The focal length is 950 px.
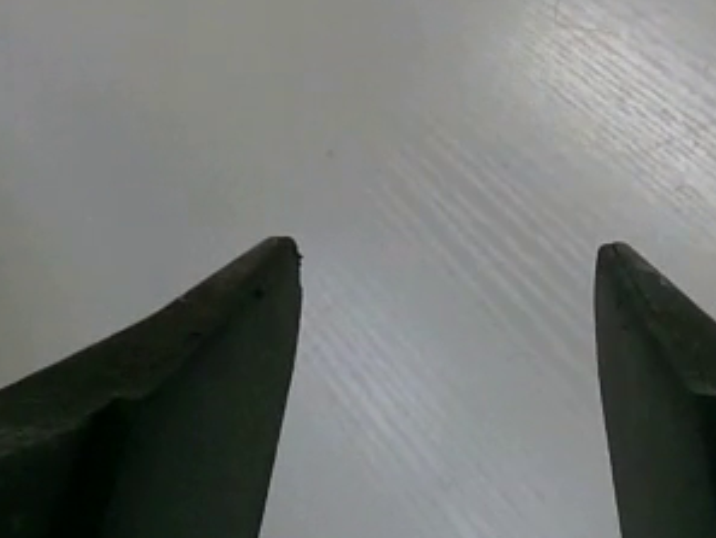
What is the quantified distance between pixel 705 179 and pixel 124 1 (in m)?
0.261

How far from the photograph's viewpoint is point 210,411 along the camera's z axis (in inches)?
4.32

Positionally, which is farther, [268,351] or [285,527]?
[285,527]

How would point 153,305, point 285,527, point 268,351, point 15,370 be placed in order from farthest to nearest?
1. point 15,370
2. point 153,305
3. point 285,527
4. point 268,351

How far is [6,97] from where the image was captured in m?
0.440

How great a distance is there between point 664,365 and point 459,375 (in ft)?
0.690

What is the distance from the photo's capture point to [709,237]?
0.262 meters

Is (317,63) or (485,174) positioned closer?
(485,174)

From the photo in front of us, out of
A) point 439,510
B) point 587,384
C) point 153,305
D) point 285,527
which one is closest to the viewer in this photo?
point 587,384

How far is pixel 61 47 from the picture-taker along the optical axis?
0.424 m

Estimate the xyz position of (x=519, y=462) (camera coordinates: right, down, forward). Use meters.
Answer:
(0.049, 0.057, 0.288)

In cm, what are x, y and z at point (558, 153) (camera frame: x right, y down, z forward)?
(6.3, -3.6, 29.1)

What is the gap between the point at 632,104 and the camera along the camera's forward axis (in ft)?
0.914

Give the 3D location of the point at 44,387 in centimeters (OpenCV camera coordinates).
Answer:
(-2.9, 1.1, 9.6)

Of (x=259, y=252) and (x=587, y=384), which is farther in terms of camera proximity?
(x=587, y=384)

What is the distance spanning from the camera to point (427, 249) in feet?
1.025

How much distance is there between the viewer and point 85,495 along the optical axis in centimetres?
7.9

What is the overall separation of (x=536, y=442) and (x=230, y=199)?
0.485 ft

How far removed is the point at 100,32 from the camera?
413mm

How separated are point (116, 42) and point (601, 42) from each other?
0.709 ft

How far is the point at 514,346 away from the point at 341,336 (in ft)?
0.209

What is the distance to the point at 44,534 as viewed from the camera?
0.073 metres

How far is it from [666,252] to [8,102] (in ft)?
1.007
